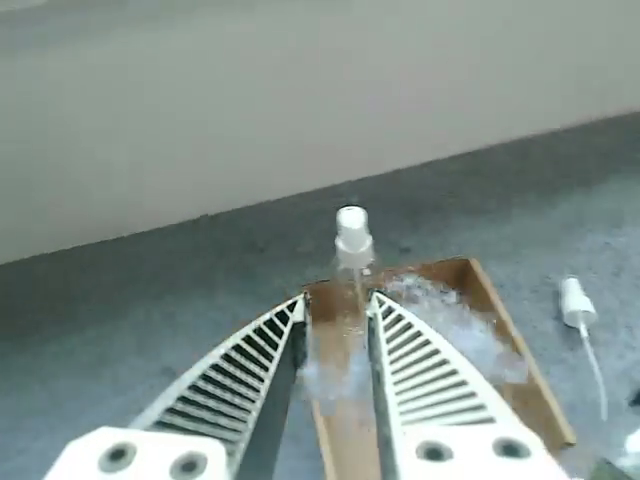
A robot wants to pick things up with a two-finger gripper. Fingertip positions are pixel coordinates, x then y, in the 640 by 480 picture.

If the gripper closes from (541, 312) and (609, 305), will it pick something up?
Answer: Yes

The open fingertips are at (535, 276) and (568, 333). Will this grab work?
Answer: No

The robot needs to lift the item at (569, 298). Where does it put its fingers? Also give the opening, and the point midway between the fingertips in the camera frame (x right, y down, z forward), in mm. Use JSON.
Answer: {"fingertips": [[544, 306], [595, 297]], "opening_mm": 44, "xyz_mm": [209, 52, 380]}

